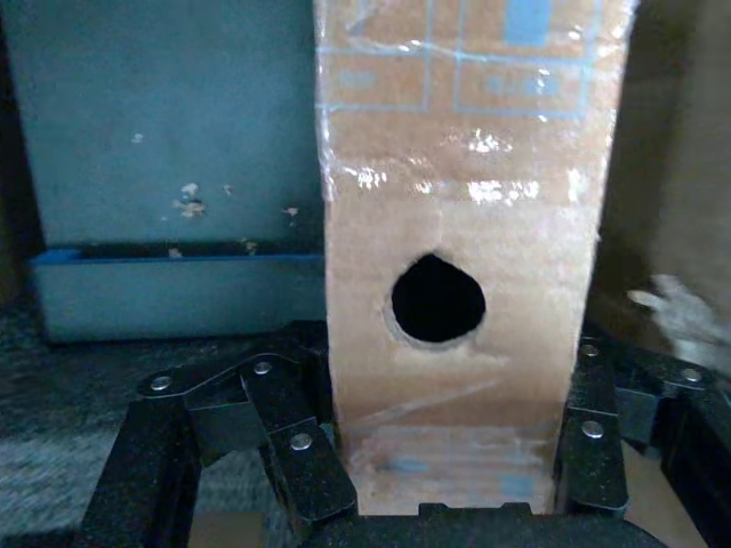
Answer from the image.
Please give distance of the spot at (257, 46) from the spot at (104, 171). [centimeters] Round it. Approx. 9 centimeters
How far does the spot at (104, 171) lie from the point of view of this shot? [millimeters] Approx. 246 millimeters
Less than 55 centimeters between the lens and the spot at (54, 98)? Yes
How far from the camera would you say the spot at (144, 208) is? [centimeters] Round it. Approx. 25 centimeters
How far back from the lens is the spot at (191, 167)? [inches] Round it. Approx. 10 inches
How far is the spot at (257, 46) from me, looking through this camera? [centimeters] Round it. Approx. 23 centimeters
